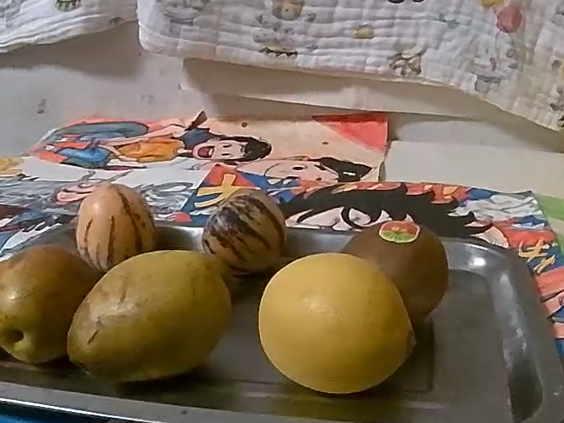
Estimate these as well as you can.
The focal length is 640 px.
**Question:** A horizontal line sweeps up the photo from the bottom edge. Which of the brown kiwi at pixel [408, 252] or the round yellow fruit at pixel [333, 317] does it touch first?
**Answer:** the round yellow fruit

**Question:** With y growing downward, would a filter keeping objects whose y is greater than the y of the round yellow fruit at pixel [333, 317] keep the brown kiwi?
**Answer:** no

